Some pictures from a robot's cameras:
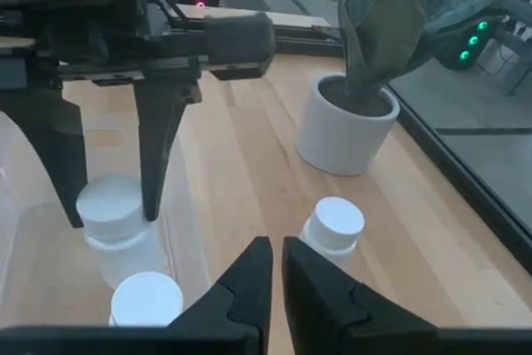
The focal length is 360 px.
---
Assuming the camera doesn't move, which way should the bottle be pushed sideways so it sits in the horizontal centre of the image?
right

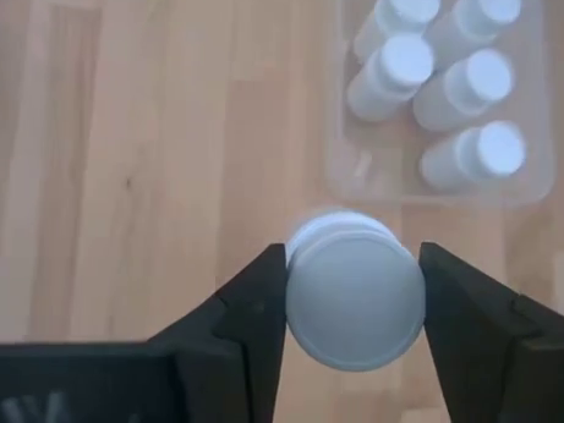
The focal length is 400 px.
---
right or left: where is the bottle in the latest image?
right

